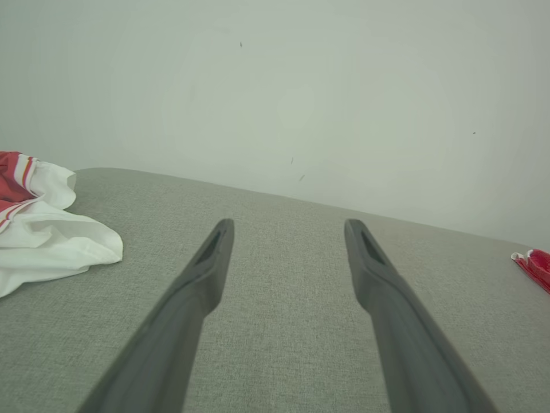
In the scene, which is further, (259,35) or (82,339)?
(259,35)

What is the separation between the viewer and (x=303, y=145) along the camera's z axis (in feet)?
1.990

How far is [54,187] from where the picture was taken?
0.329 meters

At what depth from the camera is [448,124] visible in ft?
1.939

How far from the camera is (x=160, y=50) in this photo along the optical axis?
0.523m

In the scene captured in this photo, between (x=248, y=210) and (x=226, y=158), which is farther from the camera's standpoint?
(x=226, y=158)

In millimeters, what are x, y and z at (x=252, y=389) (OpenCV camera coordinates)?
(-17, 138, 201)

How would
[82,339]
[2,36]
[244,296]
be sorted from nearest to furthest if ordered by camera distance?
[82,339] → [244,296] → [2,36]

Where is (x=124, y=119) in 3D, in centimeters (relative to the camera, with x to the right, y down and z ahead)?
(-30.4, -17.6, 57.3)

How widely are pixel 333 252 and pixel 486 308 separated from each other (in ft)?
0.672

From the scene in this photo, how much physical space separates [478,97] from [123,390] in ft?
2.447

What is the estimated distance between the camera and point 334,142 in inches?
23.80

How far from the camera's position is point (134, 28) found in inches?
19.94

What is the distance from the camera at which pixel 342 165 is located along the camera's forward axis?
2.055ft

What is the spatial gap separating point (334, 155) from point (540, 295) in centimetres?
43.5

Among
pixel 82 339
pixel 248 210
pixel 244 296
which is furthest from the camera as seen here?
pixel 248 210

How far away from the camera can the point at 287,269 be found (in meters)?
0.315

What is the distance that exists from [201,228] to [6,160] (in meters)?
0.229

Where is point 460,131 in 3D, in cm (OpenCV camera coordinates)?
(41.4, -16.9, 59.6)

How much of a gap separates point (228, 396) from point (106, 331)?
0.360 feet

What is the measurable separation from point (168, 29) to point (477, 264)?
669 millimetres

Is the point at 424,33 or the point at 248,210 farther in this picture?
the point at 424,33

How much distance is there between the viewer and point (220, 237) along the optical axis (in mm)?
96
